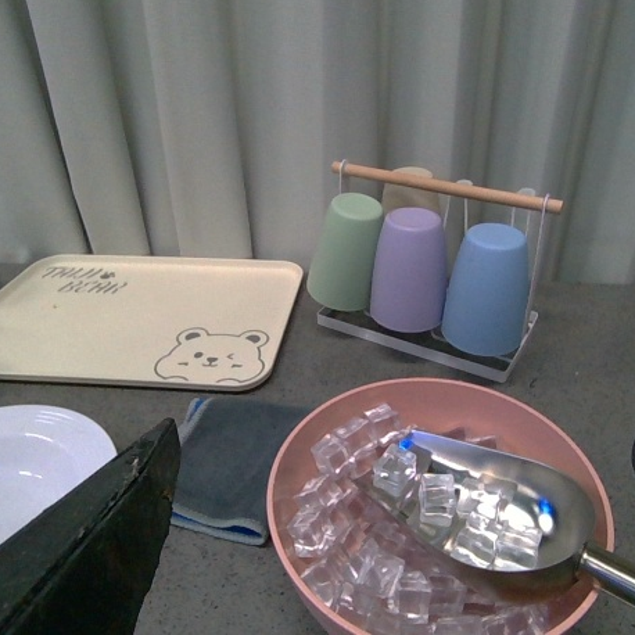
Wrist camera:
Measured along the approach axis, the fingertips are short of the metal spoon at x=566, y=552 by 0.107 m.
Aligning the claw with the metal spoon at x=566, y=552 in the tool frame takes 0.103 m right and 0.181 m down.
